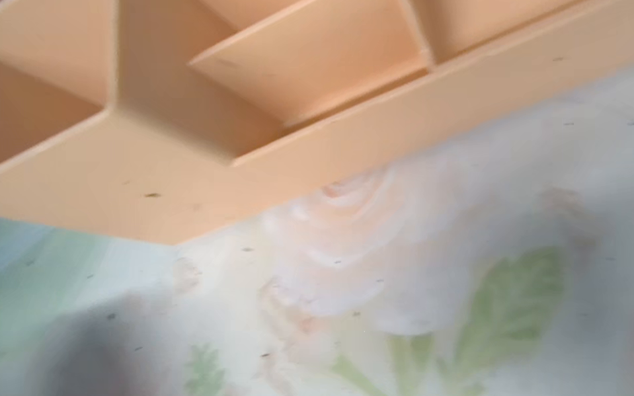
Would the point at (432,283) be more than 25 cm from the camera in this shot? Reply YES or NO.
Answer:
NO
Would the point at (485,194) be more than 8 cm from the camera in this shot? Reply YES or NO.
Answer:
YES
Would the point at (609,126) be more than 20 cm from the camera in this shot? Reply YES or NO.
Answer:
NO
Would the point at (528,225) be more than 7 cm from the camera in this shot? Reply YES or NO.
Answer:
YES
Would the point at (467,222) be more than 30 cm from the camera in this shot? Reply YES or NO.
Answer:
NO
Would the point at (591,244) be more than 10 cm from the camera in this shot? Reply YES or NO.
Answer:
YES
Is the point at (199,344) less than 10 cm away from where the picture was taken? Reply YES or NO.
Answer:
NO
